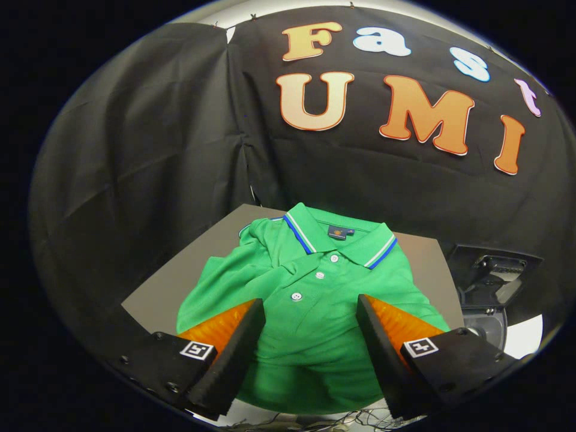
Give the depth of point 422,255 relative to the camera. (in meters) 0.266 meters.
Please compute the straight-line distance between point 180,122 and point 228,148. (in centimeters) I'd say 27.5 centimeters.
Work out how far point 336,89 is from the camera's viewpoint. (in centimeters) It's about 56.7 centimeters away.
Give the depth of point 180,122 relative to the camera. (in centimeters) The depth is 50.8 centimeters.
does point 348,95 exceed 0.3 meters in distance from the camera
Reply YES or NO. YES
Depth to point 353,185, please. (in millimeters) 793 millimeters or so.
